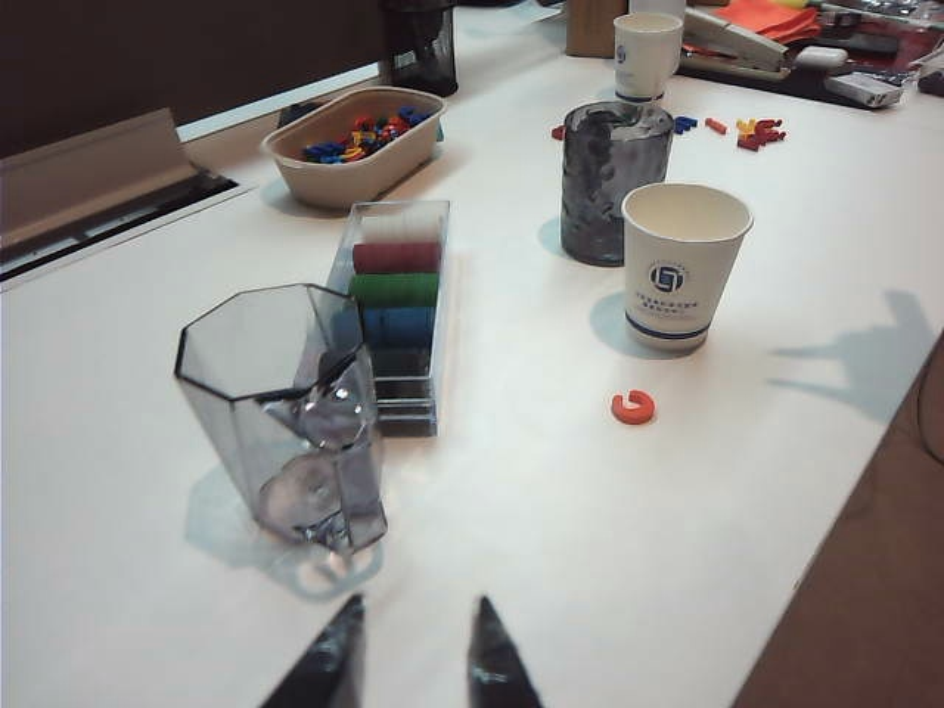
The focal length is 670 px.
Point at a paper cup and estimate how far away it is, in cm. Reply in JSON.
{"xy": [667, 286], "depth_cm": 39.0}
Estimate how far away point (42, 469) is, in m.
0.37
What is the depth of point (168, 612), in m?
0.30
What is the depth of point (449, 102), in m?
0.80
